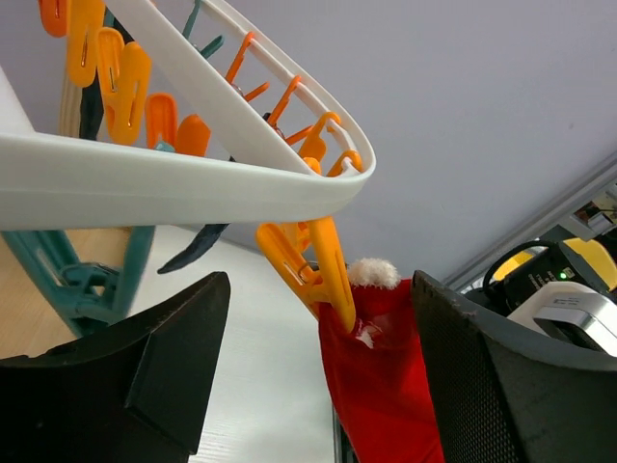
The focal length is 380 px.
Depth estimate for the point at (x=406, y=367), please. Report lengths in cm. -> That's 19.0 cm.
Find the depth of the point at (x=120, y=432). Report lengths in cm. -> The depth is 7.3 cm.
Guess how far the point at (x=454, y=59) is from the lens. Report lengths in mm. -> 513 mm from the camera.
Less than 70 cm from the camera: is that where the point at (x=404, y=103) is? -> yes
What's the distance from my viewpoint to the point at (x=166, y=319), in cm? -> Roughly 9.5 cm.
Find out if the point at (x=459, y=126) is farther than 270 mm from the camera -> yes
